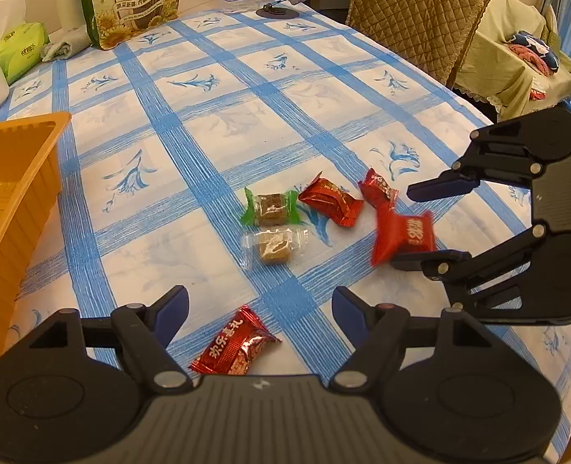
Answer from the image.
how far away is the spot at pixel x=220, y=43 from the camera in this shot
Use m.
0.404

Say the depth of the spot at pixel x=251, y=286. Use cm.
20.3

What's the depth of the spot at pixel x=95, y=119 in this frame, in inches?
11.4

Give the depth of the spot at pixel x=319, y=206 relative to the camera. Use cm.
23.0

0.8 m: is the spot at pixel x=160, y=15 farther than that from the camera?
no

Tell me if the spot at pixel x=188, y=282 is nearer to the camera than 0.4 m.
yes

